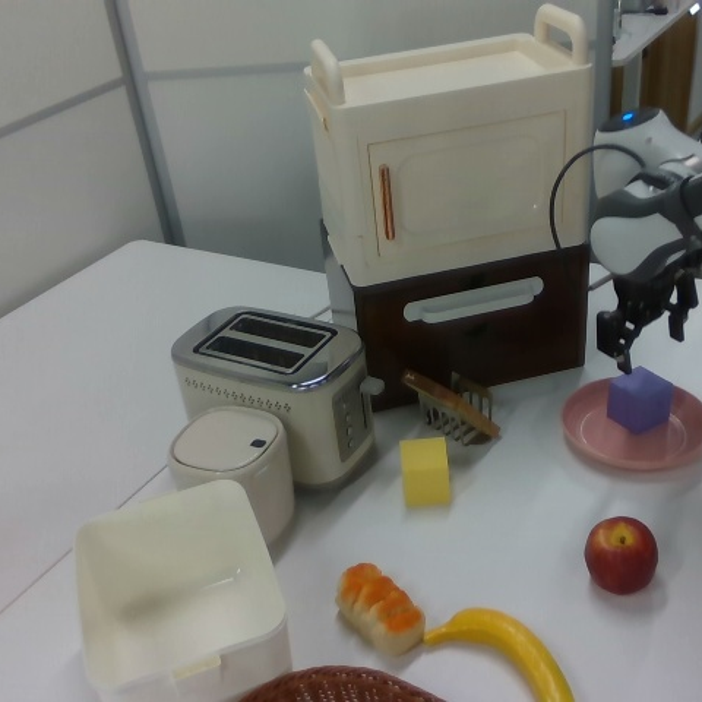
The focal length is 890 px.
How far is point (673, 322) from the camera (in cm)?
120.6
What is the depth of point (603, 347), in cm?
116.4
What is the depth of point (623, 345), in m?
1.16
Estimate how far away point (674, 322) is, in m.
1.20
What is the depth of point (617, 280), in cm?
112.3
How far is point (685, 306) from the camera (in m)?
1.19
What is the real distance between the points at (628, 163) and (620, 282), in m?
0.17
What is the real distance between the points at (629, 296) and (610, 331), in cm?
5.0
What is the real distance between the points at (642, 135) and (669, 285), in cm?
21.6
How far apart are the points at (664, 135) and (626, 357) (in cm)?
31.3
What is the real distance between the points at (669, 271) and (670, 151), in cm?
18.3
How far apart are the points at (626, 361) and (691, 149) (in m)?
0.31
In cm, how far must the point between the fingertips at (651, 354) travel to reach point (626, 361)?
5.5
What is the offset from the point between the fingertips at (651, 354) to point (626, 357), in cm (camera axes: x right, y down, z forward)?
-4.4, 0.4, -3.9
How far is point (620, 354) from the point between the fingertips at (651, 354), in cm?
6.7
